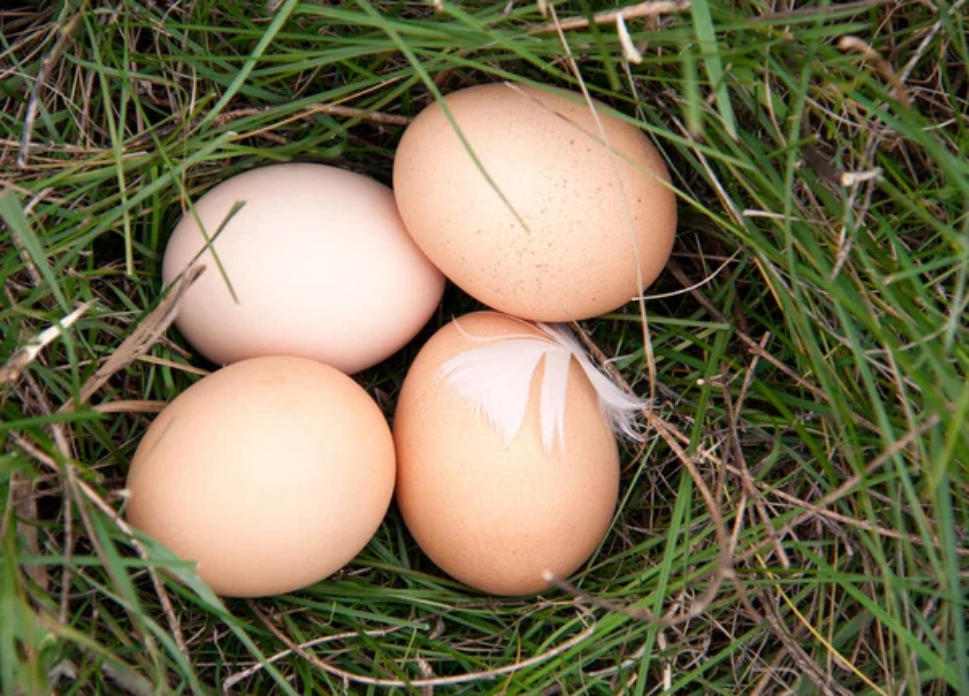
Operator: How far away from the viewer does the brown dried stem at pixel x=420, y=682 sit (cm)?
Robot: 27.8
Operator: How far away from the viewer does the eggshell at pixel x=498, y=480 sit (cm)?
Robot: 27.9
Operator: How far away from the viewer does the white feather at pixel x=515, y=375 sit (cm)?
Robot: 28.5
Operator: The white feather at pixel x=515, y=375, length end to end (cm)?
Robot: 4.0
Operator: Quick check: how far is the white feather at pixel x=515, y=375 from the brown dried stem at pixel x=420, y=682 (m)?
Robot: 0.062
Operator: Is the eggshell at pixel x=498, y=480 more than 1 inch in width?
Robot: yep
